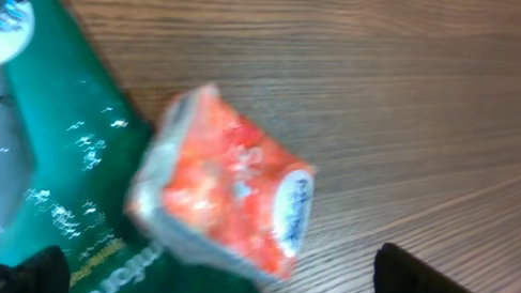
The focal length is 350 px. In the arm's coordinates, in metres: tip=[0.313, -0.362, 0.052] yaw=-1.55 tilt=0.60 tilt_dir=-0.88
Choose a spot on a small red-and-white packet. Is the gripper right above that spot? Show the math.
Small red-and-white packet: at (225, 202)
Where the gripper would land: (186, 234)
Offset right in the image ≈ 0.016 m
Offset up in the image ≈ 0.010 m
Image right, in the arm's axes = (cos(yaw), sin(yaw)) = (cos(-1.55), sin(-1.55)) = (0.021, -1.000)
Image up, in the arm's axes = (-sin(yaw), cos(yaw)) = (1.000, 0.021)
Move = offset right · image right + offset up · image up = 0.016 · (0.021, -1.000) + 0.010 · (1.000, 0.021) = (0.010, -0.016) m
Target = tip + move = (0.313, -0.362) + (0.010, -0.016) = (0.323, -0.378) m
Length of the move = √(0.010² + (-0.016)²) = 0.019 m
Lined up (within 0.02 m)? 0.019 < 0.02, so yes
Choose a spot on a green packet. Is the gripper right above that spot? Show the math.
Green packet: at (41, 215)
Where the gripper would land: (186, 234)
Offset right in the image ≈ -0.043 m
Offset up in the image ≈ 0.006 m
Image right, in the arm's axes = (cos(yaw), sin(yaw)) = (cos(-1.55), sin(-1.55)) = (0.021, -1.000)
Image up, in the arm's axes = (-sin(yaw), cos(yaw)) = (1.000, 0.021)
Move = offset right · image right + offset up · image up = -0.043 · (0.021, -1.000) + 0.006 · (1.000, 0.021) = (0.005, 0.043) m
Target = tip + move = (0.313, -0.362) + (0.005, 0.043) = (0.318, -0.319) m
Length of the move = √(0.005² + 0.043²) = 0.043 m
Lined up (within 0.02 m)? 0.043 ≥ 0.02, so no
